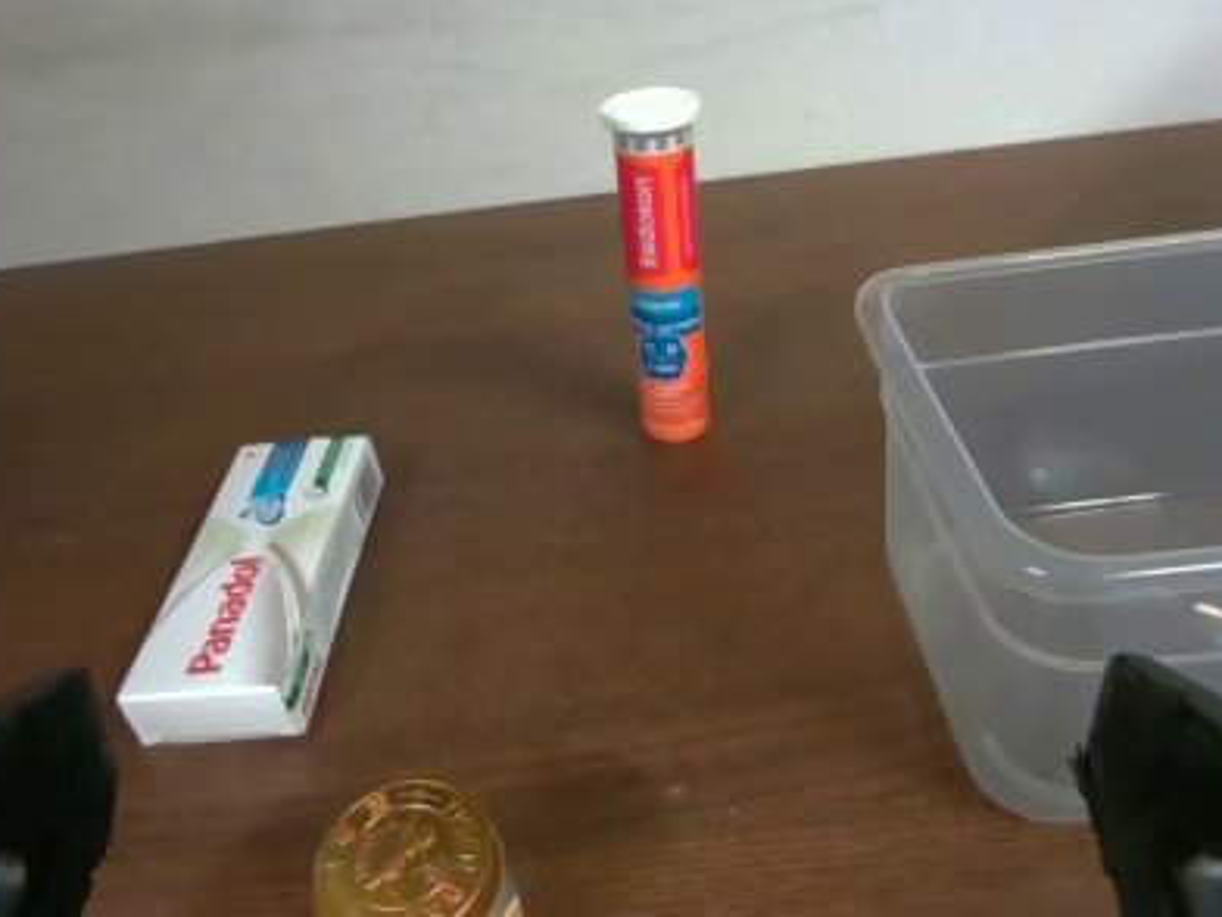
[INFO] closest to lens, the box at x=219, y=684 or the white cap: The box
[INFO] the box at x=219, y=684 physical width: 5 centimetres
